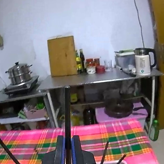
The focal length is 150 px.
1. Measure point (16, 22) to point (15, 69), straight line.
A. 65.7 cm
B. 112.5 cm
A
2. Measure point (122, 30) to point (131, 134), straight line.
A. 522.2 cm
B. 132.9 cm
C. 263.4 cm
B
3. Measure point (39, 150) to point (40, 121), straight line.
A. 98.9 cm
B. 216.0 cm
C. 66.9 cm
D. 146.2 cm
A
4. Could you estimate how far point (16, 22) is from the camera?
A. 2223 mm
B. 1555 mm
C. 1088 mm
B
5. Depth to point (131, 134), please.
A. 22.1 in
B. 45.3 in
A
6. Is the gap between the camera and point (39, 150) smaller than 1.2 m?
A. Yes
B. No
A
